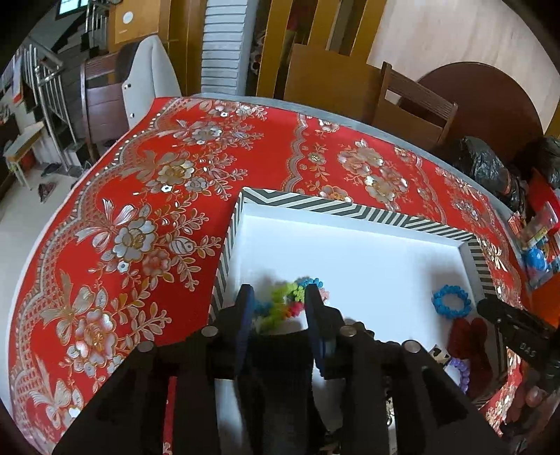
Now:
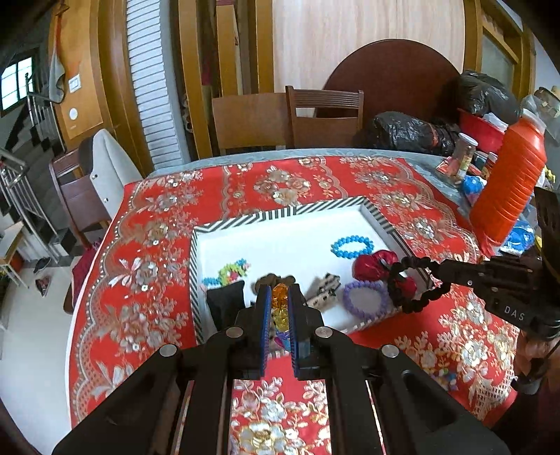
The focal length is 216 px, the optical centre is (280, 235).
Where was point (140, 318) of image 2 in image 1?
[104, 322]
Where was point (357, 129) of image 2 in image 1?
[439, 140]
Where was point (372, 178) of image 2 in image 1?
[465, 208]
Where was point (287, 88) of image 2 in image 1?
[385, 64]
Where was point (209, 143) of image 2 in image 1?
[273, 91]
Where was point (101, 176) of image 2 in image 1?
[135, 87]
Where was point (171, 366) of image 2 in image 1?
on the gripper
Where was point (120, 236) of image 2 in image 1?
[120, 162]
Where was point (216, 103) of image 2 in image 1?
[298, 49]
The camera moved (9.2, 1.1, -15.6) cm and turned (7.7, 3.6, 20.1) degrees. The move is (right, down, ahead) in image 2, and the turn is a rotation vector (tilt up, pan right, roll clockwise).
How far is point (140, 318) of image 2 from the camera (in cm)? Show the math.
Match in image 1: (104, 322)
Lens distortion: too large to triangulate
Depth by eye ≈ 25.8 cm
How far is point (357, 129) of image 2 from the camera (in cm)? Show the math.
Match in image 1: (439, 140)
Lens distortion: too large to triangulate
Depth by eye ≈ 93.9 cm
